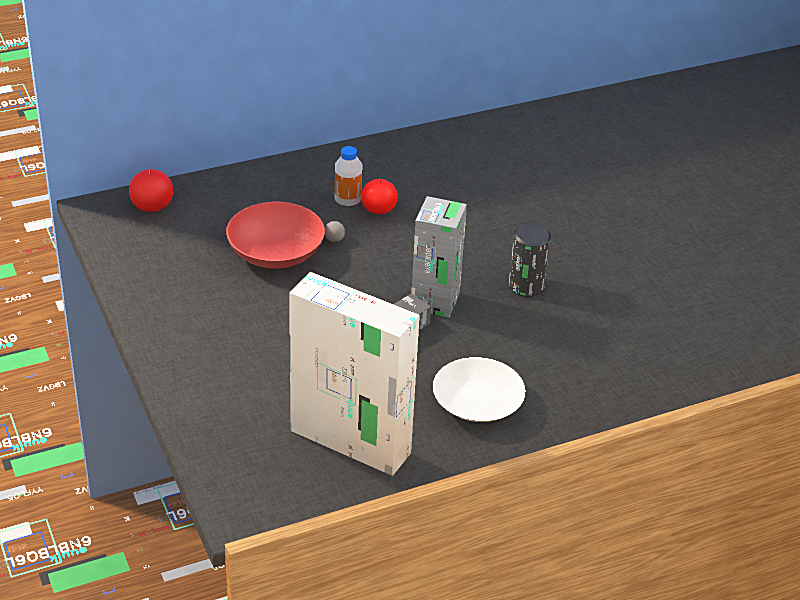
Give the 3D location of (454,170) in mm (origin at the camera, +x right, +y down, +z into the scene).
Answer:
(110, -262, 3050)

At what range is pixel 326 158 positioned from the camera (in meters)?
3.06

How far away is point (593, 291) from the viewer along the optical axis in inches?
109.01

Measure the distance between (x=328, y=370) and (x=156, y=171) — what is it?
744 millimetres

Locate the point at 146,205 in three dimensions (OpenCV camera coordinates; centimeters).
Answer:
(-48.1, -17.9, 286.3)

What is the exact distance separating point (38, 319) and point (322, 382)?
5.830 ft

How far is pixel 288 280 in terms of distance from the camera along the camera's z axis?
9.051 feet

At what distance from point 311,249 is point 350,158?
0.21m

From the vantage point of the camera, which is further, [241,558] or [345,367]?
[345,367]

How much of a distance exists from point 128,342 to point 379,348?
575 mm

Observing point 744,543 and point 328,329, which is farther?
point 744,543

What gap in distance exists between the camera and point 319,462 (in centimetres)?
240.9

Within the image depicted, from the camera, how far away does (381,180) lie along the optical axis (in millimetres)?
2904

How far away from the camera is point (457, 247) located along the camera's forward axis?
2618 millimetres

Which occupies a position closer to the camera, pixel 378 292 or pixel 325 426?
pixel 325 426

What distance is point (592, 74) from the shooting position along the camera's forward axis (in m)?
3.29

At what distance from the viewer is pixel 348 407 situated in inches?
92.62
